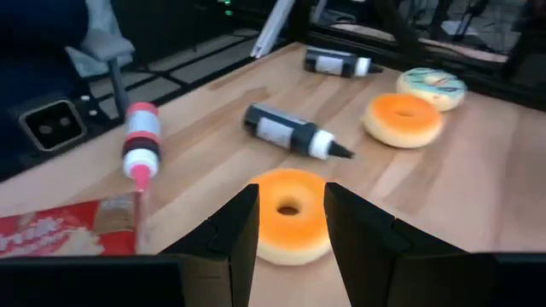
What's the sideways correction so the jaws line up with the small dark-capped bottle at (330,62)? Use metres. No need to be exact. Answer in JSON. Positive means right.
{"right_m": 0.08}
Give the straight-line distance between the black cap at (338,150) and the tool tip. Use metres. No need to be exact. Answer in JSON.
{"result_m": 0.17}
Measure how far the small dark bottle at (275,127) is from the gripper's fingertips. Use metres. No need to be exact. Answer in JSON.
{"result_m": 0.18}
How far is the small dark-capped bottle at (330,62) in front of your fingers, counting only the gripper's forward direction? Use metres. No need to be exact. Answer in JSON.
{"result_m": 0.34}
